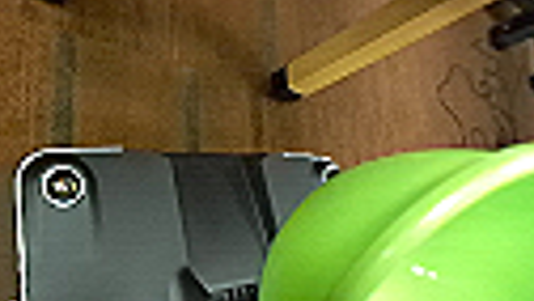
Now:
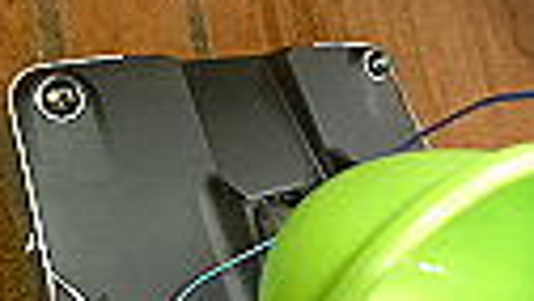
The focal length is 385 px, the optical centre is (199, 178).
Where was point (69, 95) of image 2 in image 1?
[72, 182]
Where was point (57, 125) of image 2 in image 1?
[57, 209]
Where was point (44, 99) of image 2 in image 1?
[48, 185]
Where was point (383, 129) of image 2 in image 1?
hidden
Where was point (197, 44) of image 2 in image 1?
[182, 122]
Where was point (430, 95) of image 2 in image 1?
hidden
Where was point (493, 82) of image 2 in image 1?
hidden
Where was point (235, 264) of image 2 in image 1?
out of view
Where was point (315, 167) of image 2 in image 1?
hidden
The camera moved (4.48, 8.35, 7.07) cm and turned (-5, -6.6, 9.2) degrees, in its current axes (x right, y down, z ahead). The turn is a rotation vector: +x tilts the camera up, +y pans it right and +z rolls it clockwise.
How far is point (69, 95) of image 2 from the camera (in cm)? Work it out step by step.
Match in image 1: (72, 182)
Lens distortion: small
With the camera's turn undone = (72, 182) rotated by (5, 6.6, -9.2) degrees = (119, 165)
Disparity in y = 165 - 95 = 70 px
Pixels from centre = 165 - 178 = -13 px
Depth = (focal length * move down - pixels from centre * move ahead) / disparity = (385 * 8.35 - (-13) * 7.07) / 70 = (3214.75 - (-91.91)) / 70 = 3306.66 / 70 = 47.2 cm
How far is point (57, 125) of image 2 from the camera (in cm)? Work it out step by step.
Match in image 1: (57, 209)
Lens distortion: small
With the camera's turn undone = (57, 209) rotated by (5, 6.6, -9.2) degrees = (110, 193)
Disparity in y = 193 - 125 = 68 px
Pixels from centre = 193 - 178 = 15 px
Depth = (focal length * move down - pixels from centre * move ahead) / disparity = (385 * 8.35 - 15 * 7.07) / 68 = (3214.75 - 106.05) / 68 = 3108.7 / 68 = 45.7 cm
